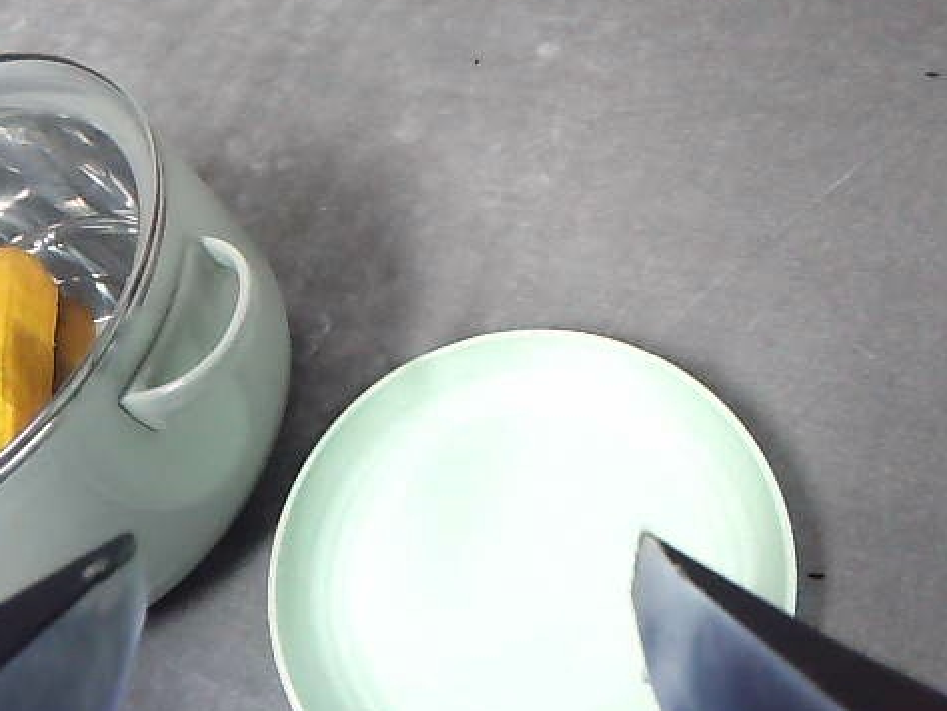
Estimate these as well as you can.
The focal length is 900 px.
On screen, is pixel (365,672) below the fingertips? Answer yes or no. yes
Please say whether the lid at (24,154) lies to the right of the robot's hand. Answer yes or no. no
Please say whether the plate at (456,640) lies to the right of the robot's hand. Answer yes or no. yes
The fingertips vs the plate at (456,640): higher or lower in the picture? higher
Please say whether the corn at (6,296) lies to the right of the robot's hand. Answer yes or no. no
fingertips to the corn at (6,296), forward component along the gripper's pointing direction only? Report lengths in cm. 28.4 centimeters
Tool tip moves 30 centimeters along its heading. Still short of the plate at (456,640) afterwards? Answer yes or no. no
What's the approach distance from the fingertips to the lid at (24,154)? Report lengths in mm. 333 millimeters
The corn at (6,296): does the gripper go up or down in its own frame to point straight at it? down
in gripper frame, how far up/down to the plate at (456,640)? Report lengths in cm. down 15.2 centimeters
